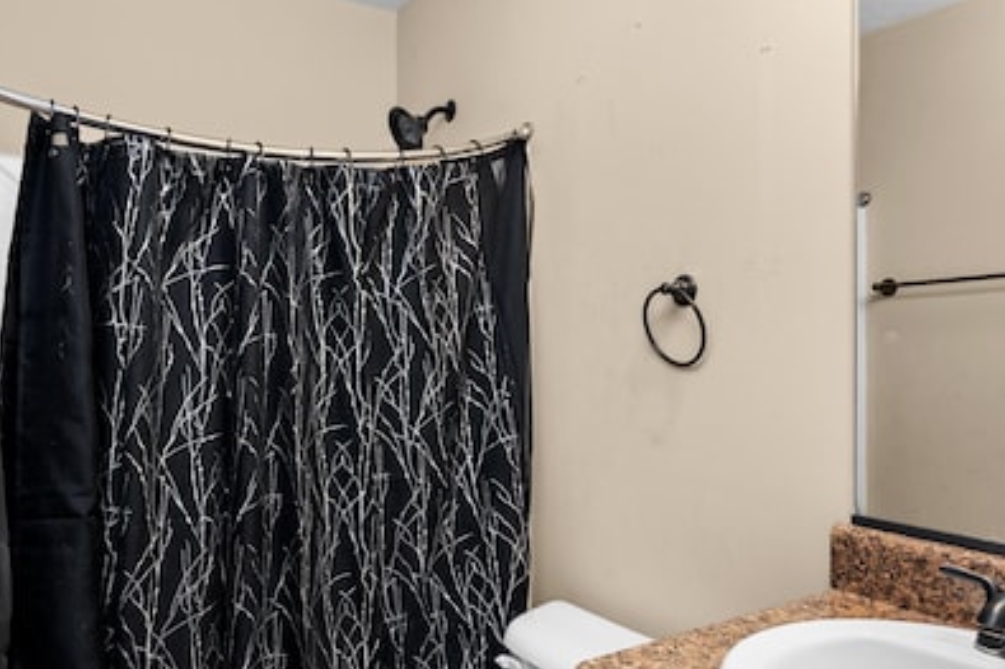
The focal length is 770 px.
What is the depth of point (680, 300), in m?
1.560
